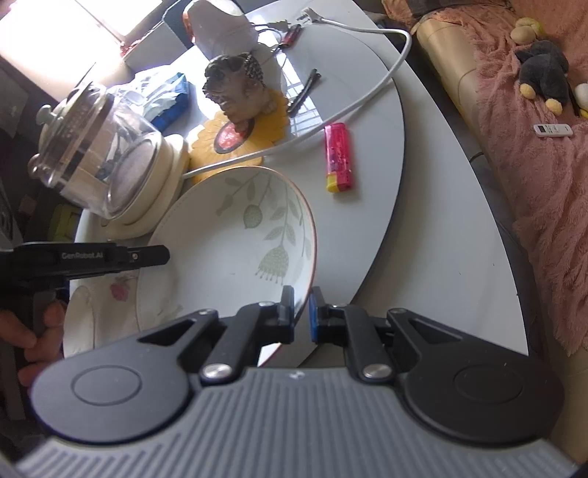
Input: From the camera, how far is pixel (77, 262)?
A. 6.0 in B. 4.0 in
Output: A
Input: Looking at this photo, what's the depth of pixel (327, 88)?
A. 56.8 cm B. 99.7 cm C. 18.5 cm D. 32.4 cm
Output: D
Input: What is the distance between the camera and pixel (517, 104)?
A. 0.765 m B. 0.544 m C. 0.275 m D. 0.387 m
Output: B
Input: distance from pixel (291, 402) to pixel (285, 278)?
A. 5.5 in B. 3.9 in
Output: A
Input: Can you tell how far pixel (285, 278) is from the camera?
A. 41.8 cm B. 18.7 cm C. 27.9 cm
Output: B
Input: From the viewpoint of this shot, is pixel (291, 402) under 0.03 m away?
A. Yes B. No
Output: B
